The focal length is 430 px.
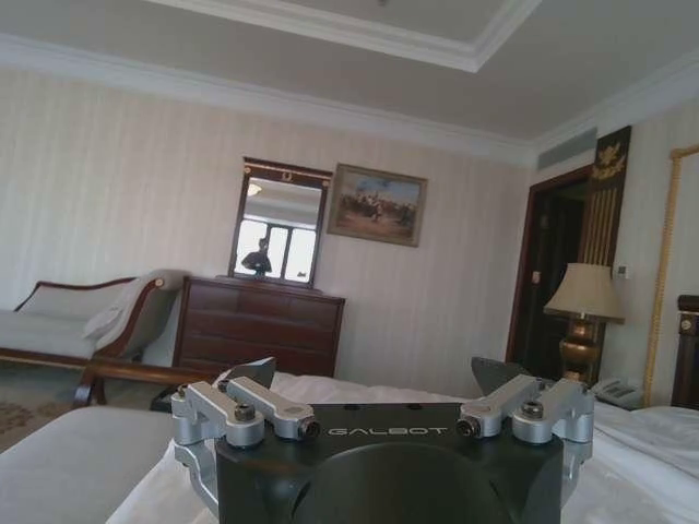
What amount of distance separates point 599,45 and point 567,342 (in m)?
1.694

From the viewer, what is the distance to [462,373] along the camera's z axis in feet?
12.449

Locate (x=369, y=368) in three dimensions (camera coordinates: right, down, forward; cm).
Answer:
(15.5, 86.1, 368.8)

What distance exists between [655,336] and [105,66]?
4242 millimetres

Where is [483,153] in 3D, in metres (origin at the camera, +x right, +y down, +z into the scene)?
(1.182, -1.027, 3.861)

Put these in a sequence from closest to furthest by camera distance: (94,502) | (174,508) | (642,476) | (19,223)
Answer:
(174,508)
(94,502)
(642,476)
(19,223)

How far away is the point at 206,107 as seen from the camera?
3535 millimetres

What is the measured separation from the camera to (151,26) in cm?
281.5

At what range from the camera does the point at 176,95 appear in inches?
137.82

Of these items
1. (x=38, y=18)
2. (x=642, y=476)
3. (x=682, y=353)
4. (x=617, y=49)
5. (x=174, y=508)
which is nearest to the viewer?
(x=174, y=508)

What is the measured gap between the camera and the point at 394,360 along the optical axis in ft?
12.203

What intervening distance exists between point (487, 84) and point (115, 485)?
305.3 cm

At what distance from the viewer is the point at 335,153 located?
12.071 ft

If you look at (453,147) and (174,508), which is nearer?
(174,508)

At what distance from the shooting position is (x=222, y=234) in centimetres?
353.7

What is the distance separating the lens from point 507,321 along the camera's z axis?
12.688 feet

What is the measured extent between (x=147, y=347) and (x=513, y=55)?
3.302 m

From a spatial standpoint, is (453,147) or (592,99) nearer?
(592,99)

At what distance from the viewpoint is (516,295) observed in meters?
3.802

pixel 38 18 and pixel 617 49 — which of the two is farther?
pixel 38 18

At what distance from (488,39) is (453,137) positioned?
4.052 ft

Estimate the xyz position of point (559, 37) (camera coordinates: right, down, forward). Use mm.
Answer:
(1144, -1266, 2351)

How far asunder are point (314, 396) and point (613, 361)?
6.886ft
